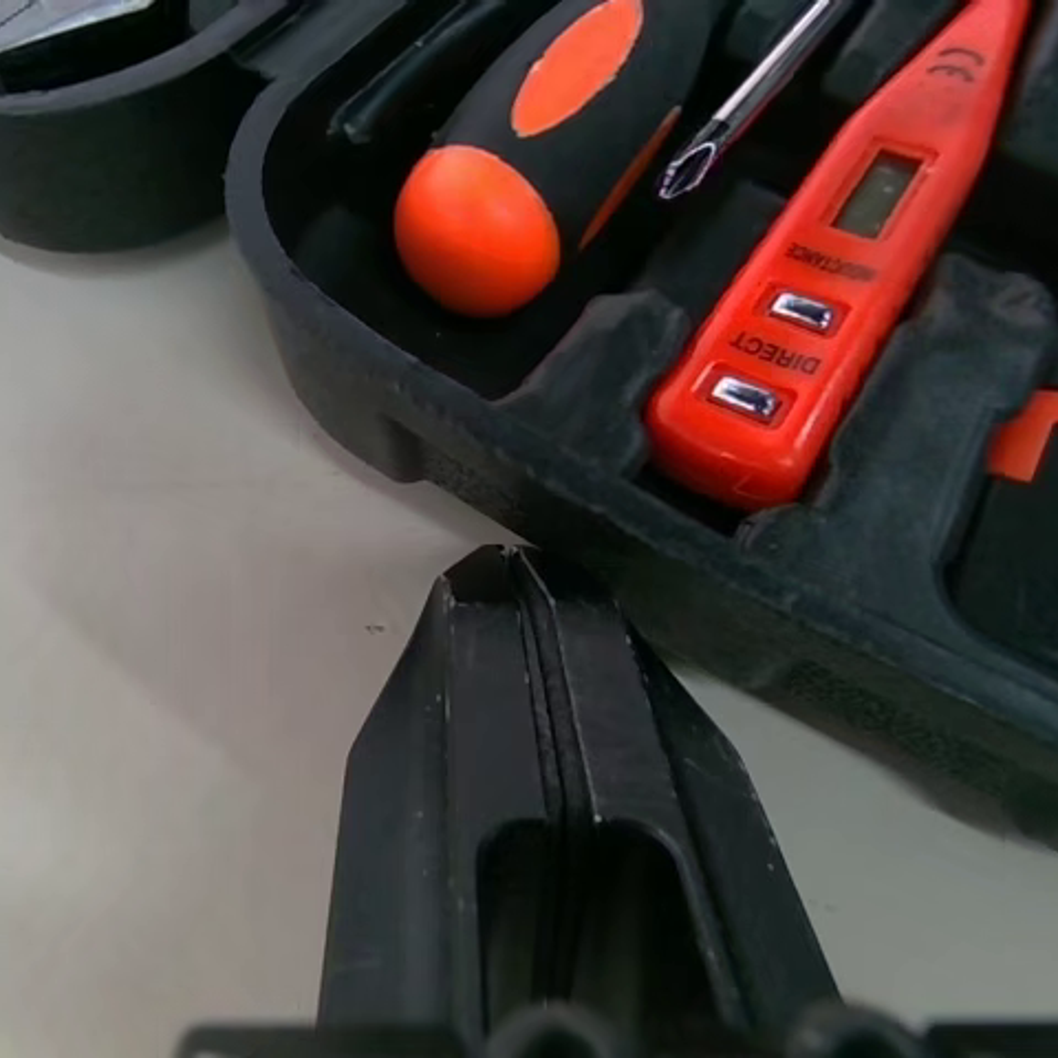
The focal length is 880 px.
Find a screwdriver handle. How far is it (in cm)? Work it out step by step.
Location: (505, 179)
Endpoints: (479, 82), (627, 190)
Size in pixels = sqrt((627 - 479)**2 + (190 - 82)**2) = 183 px
True size ~ 2.2 cm
Distance from the camera = focal length * true size / size in pixels = 880 * 2.2 / 183 = 10.6 cm
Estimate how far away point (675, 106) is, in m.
0.110
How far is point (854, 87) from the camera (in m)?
0.110
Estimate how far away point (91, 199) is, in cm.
10.9
